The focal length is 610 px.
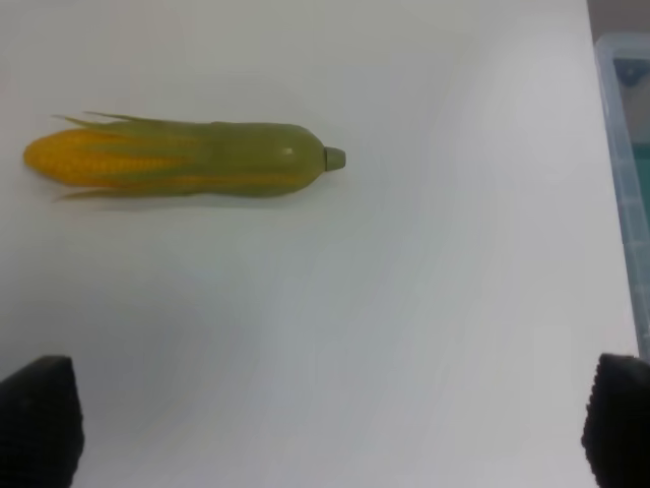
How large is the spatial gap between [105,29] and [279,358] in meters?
0.28

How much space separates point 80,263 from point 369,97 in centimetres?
23.3

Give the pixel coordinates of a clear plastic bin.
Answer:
[625,153]

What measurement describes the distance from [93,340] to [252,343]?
9.6 centimetres

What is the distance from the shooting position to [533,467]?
0.37 meters

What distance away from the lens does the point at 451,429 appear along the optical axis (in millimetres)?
373

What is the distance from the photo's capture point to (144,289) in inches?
15.42

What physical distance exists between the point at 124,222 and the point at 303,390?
162mm

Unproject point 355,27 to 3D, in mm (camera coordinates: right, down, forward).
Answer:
(26, -170, 477)

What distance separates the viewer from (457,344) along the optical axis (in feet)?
1.29

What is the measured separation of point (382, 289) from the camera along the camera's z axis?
0.40 m

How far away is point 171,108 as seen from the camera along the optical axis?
0.44 m

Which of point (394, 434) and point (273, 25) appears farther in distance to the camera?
point (273, 25)

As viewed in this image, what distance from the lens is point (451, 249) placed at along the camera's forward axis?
41.6 centimetres

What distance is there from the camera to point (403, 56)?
0.47 m

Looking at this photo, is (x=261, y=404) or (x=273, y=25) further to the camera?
(x=273, y=25)

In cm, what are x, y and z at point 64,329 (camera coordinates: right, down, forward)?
(-15.9, 5.0, 37.9)
